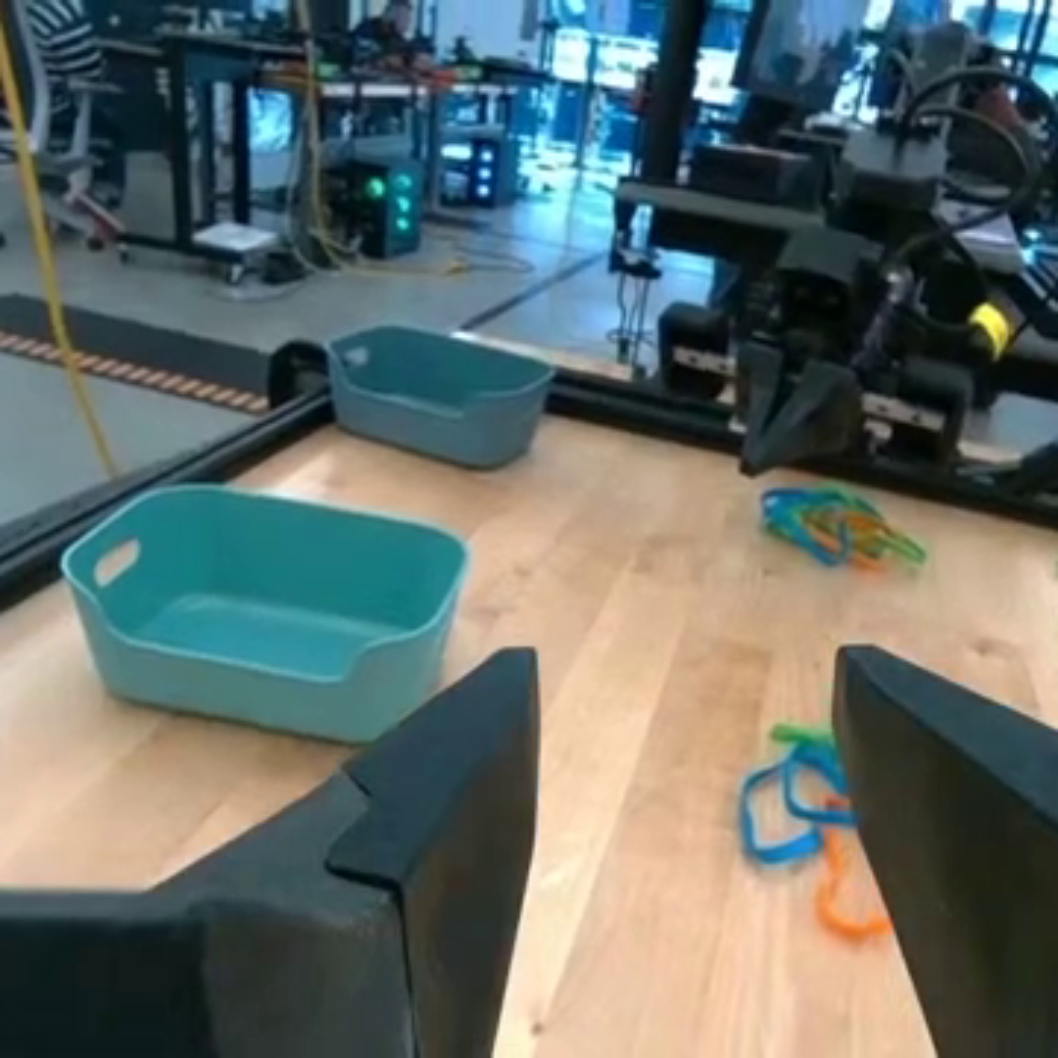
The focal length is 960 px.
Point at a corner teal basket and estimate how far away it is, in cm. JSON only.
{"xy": [265, 601], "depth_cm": 46.2}
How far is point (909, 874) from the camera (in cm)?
8.6
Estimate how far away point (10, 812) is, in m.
0.332
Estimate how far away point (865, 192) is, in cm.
55.4
